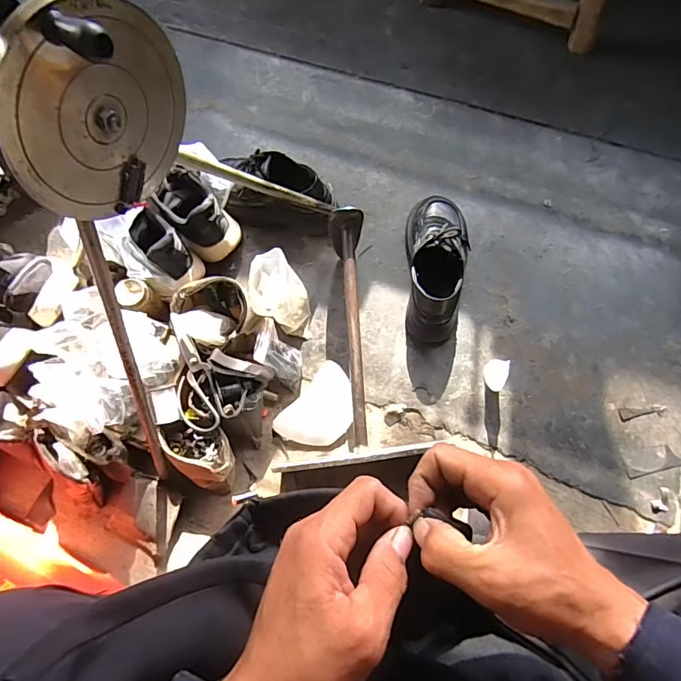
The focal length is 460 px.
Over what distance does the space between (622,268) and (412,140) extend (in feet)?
1.403

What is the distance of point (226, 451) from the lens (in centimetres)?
65.3

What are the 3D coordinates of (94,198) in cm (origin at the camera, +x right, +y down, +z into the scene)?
(-21.4, -12.3, 40.1)

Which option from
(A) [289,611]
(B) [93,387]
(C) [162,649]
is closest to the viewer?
(A) [289,611]

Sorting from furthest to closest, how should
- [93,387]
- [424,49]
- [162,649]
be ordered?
[424,49], [93,387], [162,649]

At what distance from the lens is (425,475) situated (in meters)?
0.288

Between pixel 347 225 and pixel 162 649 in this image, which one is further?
pixel 347 225

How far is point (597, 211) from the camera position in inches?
31.54

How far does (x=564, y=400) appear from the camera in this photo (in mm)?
716

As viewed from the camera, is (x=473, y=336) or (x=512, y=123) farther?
(x=512, y=123)

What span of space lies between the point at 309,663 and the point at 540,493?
0.497 feet

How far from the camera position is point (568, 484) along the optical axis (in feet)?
2.228

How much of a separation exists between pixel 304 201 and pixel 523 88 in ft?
1.653

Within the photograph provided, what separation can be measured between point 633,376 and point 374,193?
1.708 feet

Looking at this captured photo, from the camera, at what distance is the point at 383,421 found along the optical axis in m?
0.721

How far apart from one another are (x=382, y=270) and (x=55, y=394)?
0.520m

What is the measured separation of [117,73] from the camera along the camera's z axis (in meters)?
0.363

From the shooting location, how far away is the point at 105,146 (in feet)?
1.264

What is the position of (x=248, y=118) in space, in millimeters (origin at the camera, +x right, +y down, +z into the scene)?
(-177, -427, 887)

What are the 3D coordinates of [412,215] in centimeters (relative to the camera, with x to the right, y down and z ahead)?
(12.2, -21.2, 78.4)

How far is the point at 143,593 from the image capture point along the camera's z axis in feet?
0.943

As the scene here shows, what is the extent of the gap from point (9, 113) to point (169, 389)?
40.7 centimetres

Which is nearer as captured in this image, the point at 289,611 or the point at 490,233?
the point at 289,611
